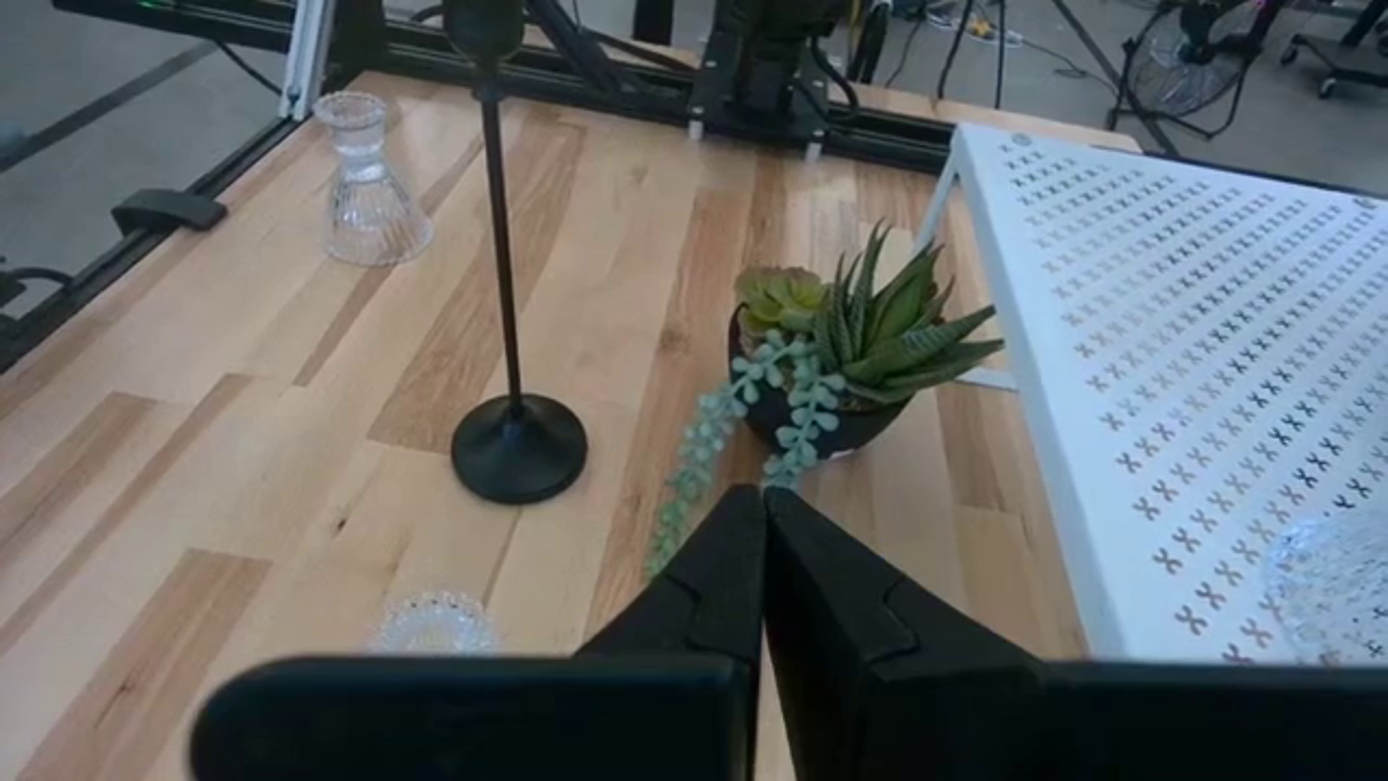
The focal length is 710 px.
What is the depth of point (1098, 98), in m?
2.965
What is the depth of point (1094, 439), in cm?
20.3
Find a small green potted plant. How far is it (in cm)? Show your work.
Pixel: (840, 346)
Endpoints: (739, 306), (830, 456)
Span in the image = sqrt((830 - 739)^2 + (456 - 306)^2) = 175 px
Real span: about 8.8 cm
Depth = focal length * real span / span in the image = 710 * 8.8 / 175 = 35.7 cm
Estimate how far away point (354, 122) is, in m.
0.401
